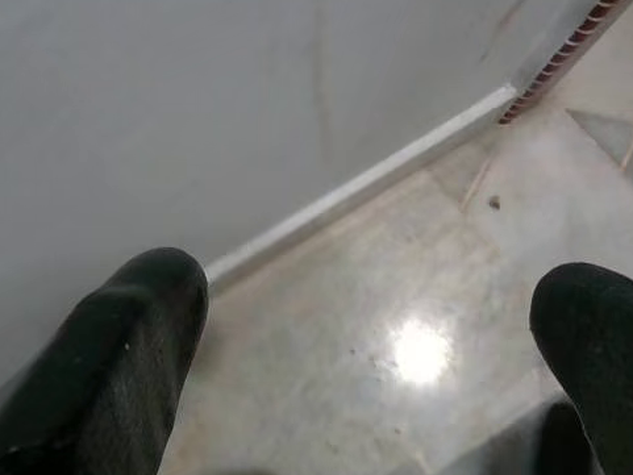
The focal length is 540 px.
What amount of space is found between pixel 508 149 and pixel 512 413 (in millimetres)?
335

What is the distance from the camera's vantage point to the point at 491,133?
2.293ft

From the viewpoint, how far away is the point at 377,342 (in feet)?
2.118

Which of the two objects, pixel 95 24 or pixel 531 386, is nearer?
pixel 95 24

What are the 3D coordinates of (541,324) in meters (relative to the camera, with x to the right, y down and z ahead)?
(0.043, 0.017, 0.100)

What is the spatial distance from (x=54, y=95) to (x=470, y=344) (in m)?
0.559

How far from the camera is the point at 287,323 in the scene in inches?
25.52

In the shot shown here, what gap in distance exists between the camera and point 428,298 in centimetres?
65.7

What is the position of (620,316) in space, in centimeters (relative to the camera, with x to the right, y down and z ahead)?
(4.5, 1.2, 7.7)

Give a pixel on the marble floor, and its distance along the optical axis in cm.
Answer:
[436,351], 64.4 cm

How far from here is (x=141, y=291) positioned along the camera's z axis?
81 millimetres

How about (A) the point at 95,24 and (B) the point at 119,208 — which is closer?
(A) the point at 95,24

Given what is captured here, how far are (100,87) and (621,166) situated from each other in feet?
2.264

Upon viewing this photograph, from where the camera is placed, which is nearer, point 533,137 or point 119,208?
point 119,208

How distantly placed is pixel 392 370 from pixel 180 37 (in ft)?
1.671

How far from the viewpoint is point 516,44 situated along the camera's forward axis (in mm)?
484

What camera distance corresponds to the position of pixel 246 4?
22.0 cm

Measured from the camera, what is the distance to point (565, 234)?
0.673 meters
